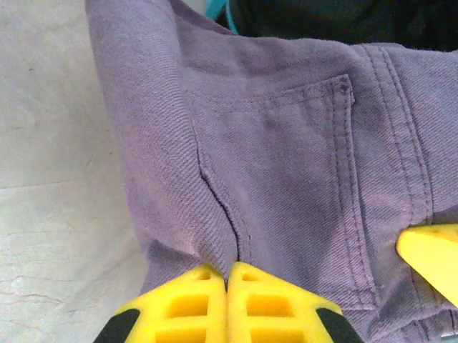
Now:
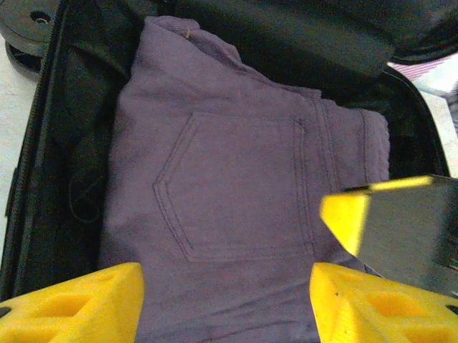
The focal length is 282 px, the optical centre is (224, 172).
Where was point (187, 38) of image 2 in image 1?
out of view
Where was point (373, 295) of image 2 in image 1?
on the gripper
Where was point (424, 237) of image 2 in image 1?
out of view
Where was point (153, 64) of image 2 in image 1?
out of view
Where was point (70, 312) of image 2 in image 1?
on the gripper
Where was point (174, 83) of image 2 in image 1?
out of view
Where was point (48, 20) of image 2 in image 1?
out of view
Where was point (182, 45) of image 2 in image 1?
out of view
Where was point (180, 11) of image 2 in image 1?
out of view
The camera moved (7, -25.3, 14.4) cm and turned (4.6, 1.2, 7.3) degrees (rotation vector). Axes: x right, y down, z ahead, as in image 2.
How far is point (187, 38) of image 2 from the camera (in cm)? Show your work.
Same point in image 1: out of view, so can't triangulate
Estimated depth ≈ 21.1 cm
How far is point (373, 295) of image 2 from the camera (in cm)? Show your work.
Same point in image 1: it moves with the camera, so can't triangulate
Estimated depth ≈ 6.9 cm
